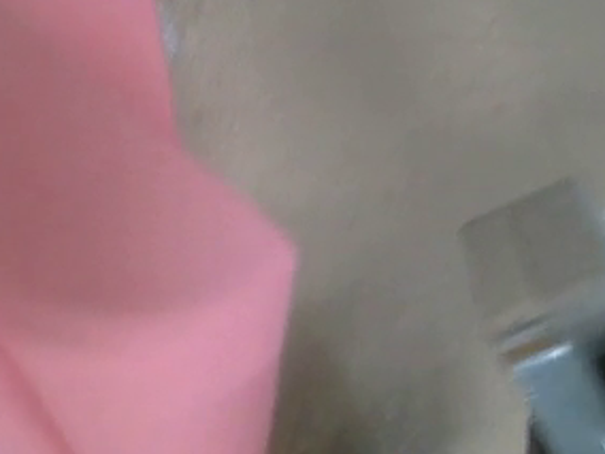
In this picture, how far from the camera is the surface at x=224, y=150?
1: 34cm
2: 17cm

2

Checking: how far is the surface at x=322, y=167 from the surface at x=465, y=84?
1: 6cm
2: 10cm

1

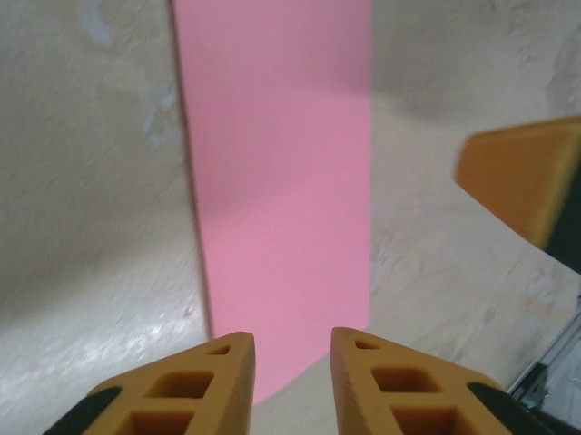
In this picture, how far from the camera is the surface at x=201, y=54?
1: 12cm
2: 21cm
3: 7cm

1

Checking: how far is the surface at x=358, y=304 from the surface at x=240, y=147?
1: 6cm
2: 11cm

2

